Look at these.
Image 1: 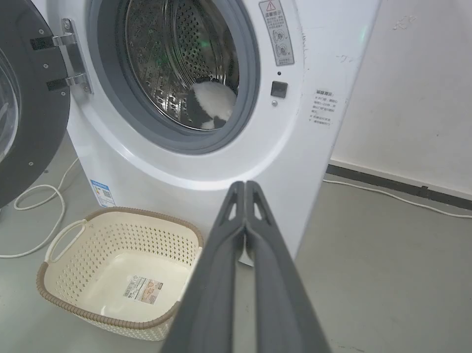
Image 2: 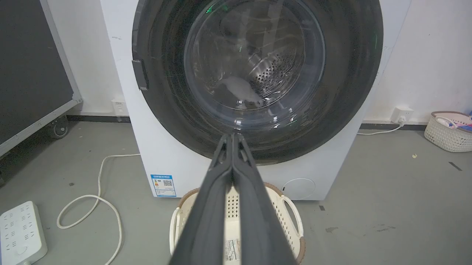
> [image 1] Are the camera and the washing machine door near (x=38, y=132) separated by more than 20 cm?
Yes.
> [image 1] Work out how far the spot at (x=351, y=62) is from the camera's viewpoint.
Maybe 27.9 cm.
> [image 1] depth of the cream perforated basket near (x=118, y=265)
About 63.0 cm.
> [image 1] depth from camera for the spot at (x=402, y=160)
Depth: 82.5 cm.
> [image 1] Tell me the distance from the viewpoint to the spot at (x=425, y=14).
The camera is 59.6 cm from the spot at (x=425, y=14).
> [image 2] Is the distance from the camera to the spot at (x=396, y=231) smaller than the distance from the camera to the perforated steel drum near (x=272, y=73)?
No.
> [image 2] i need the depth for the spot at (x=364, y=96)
Looks like 36.4 cm.
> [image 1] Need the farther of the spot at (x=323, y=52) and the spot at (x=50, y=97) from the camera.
I'd go with the spot at (x=50, y=97).
